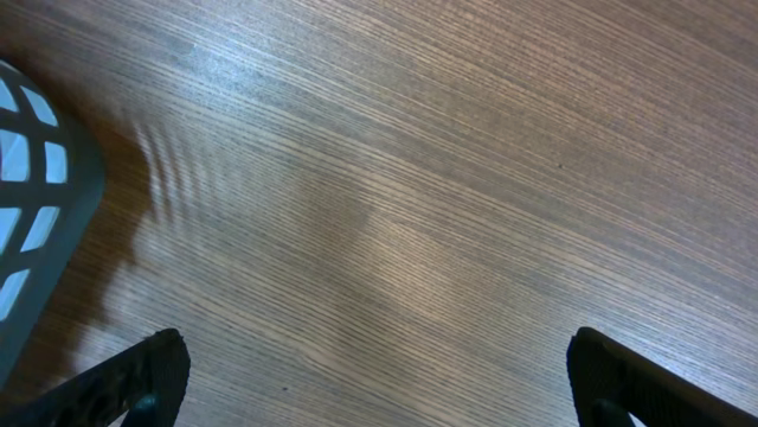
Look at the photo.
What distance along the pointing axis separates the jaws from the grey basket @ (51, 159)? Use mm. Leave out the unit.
86
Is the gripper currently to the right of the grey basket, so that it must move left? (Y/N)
Y
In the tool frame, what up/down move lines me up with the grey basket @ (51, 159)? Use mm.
22 up
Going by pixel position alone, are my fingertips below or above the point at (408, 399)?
above
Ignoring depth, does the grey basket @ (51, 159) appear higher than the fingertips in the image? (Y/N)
Y
